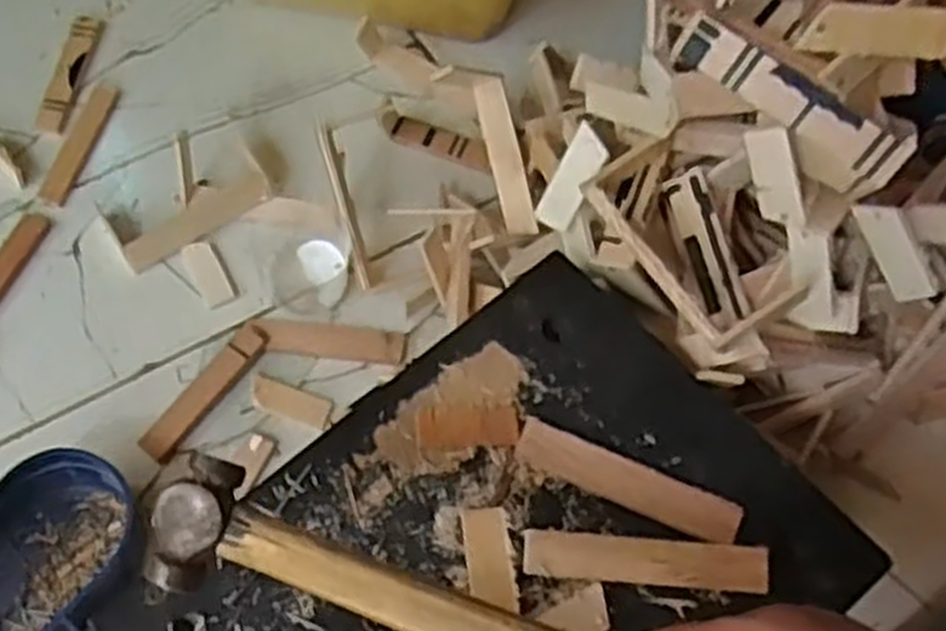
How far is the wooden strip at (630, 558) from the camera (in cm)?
41.1
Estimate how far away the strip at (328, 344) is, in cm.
60.3
